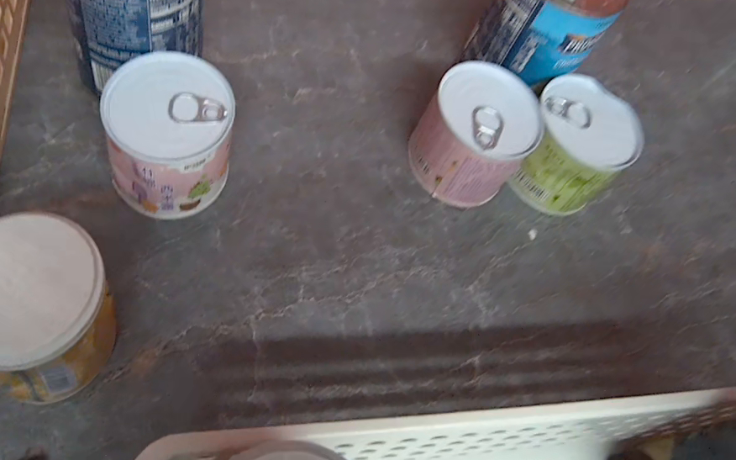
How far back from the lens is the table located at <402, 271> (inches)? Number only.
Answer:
15.0
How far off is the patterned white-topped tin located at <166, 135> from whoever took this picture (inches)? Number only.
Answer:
12.1
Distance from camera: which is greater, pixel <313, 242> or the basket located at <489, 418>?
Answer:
pixel <313, 242>
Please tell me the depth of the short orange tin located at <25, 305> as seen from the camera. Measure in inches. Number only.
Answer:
9.4
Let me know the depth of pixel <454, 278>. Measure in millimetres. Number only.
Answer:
389
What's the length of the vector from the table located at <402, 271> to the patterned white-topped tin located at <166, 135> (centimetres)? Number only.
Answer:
17.0
